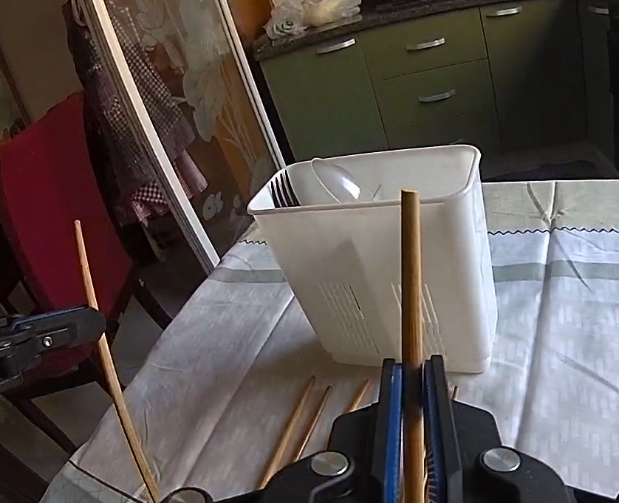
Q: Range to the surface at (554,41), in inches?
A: 56.8 inches
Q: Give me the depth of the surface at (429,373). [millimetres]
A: 109 millimetres
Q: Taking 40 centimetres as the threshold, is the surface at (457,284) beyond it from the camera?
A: Nope
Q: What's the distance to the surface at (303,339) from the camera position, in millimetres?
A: 410 millimetres
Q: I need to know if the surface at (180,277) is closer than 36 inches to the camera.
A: Nope
